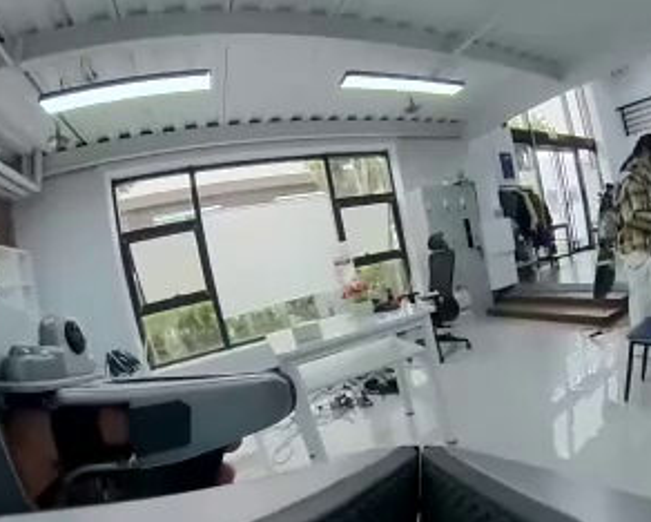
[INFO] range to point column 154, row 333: 3.95 m.
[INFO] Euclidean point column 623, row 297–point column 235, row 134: 4.67 m.
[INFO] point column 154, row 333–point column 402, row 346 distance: 3.28 m.
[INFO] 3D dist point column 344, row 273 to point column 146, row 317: 2.39 m.
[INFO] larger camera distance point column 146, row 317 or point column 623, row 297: Point column 146, row 317.
